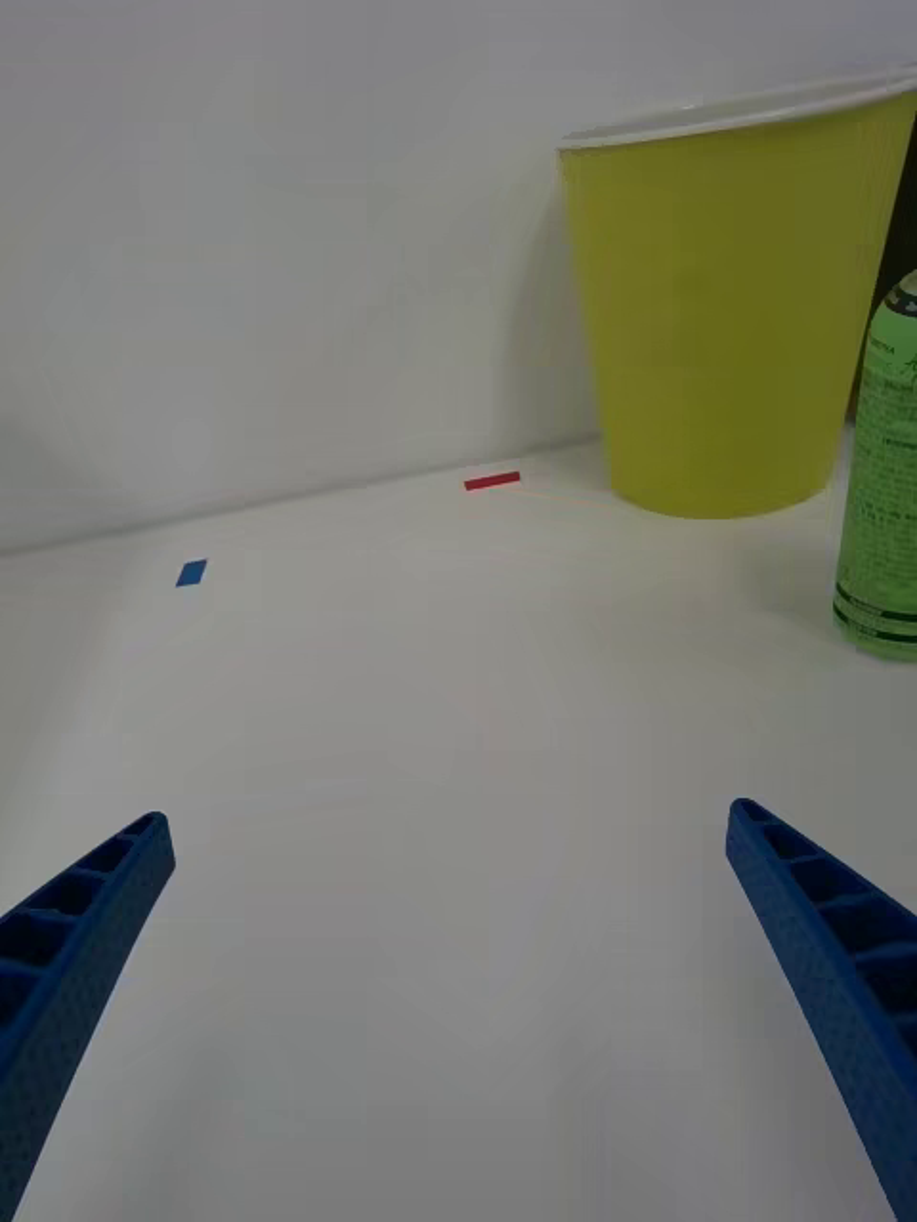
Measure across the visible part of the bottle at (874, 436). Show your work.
Actual size ≈ 15.7 cm
Edge pixels: (874, 312), (874, 653)
Apparent size = 653 - 312 = 341 px
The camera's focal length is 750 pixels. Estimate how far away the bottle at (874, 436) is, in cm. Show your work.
Distance = focal length · actual size / apparent size = 750 · 15.7 / 341 = 34.5 cm
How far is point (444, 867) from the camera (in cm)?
29.7
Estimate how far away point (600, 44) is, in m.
0.492
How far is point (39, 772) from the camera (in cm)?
40.0
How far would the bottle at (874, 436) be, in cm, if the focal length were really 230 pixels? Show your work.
Distance = focal length · actual size / apparent size = 230 · 15.7 / 341 = 10.6 cm
